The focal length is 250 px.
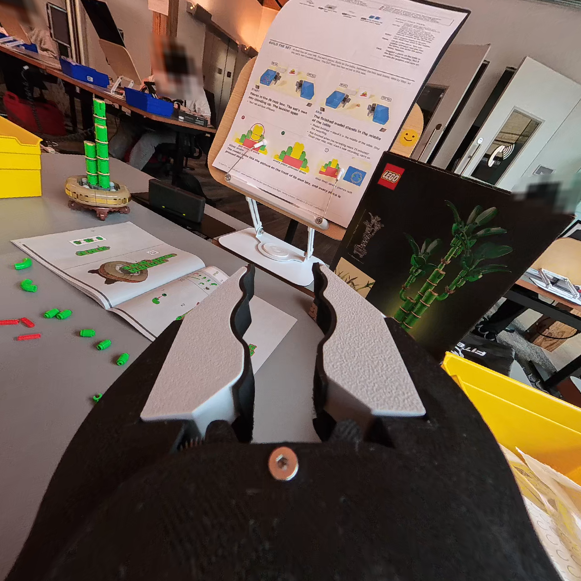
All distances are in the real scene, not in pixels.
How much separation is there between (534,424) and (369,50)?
1.840ft

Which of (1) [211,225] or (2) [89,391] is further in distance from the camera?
(1) [211,225]

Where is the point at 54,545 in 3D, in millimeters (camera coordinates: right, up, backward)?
(-41, -44, -43)

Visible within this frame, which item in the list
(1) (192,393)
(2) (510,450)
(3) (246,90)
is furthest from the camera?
(3) (246,90)

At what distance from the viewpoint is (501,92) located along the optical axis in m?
3.181

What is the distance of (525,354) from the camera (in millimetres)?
2154

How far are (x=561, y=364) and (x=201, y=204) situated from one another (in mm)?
3099

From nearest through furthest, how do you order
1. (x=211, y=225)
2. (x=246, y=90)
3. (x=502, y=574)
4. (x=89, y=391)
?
(x=502, y=574) < (x=89, y=391) < (x=246, y=90) < (x=211, y=225)

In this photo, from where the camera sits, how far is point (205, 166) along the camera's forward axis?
160.06 inches

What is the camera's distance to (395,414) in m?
0.064

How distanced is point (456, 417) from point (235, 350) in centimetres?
6.2

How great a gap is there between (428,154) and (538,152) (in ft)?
4.363

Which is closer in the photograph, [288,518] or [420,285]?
[288,518]

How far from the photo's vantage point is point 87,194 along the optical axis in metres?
0.429

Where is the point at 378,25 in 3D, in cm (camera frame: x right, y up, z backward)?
(14.0, 42.5, -40.2)

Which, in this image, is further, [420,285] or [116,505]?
[420,285]

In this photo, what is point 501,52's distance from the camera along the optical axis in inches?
118.94

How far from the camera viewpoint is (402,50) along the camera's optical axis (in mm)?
382

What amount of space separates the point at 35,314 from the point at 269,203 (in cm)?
34.6

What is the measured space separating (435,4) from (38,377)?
2.525 ft

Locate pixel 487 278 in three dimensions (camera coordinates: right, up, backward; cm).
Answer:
(19.7, 1.2, -25.5)

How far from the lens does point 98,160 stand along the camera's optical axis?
431 millimetres

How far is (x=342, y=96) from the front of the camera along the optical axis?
0.406m
